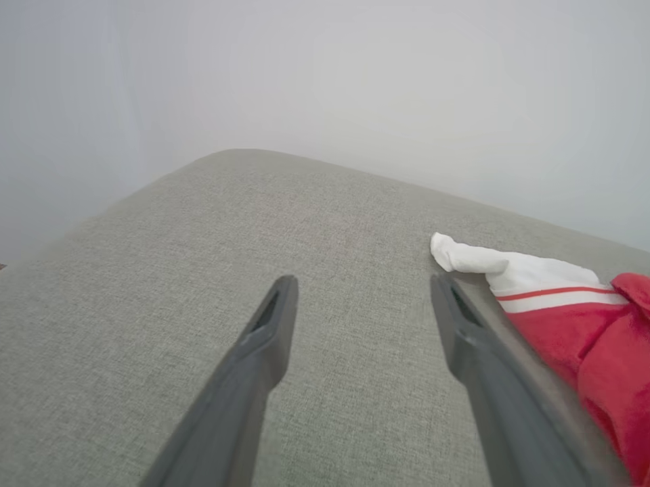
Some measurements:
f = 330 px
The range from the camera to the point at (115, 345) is 9 inches.
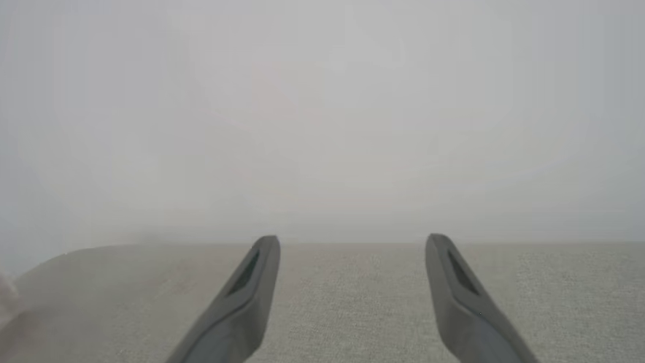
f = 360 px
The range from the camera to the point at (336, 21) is 18 inches.
